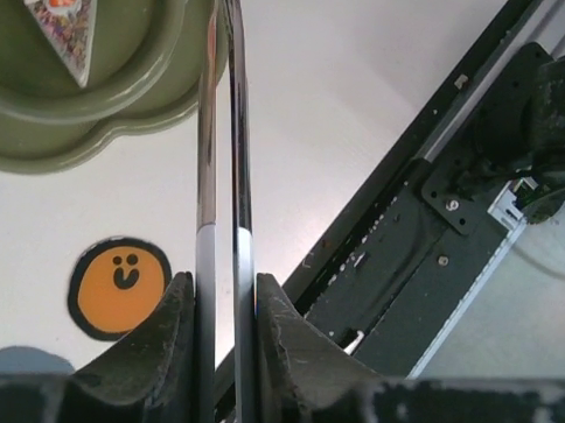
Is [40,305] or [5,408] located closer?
[5,408]

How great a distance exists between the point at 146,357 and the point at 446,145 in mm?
460

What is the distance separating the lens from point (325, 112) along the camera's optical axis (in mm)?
464

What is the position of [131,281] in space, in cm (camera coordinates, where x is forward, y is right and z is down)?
(41.1, -12.8, 5.9)

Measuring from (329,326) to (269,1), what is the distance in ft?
0.975

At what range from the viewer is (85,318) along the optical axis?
39.9 centimetres

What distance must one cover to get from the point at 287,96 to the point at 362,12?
0.357 feet

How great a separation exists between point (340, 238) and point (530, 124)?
6.98 inches

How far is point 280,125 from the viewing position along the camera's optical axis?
1.483ft

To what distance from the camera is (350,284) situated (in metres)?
0.469

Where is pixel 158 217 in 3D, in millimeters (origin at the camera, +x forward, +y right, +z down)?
(418, -106, 5)

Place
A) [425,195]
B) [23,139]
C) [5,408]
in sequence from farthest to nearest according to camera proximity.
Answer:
[425,195]
[23,139]
[5,408]

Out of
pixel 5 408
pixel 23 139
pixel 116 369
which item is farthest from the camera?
pixel 23 139

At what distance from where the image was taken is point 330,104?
466mm

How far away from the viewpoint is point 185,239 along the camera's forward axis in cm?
42.6

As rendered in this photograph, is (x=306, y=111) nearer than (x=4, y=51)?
No

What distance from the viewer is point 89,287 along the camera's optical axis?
40.0cm

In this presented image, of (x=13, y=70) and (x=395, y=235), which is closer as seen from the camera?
(x=13, y=70)

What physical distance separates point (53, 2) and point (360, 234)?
12.76 inches

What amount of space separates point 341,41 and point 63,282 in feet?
1.066

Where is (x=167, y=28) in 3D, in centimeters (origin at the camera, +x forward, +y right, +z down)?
(28.2, -6.6, -10.4)

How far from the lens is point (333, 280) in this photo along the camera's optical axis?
0.463 meters

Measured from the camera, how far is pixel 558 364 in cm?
54.2
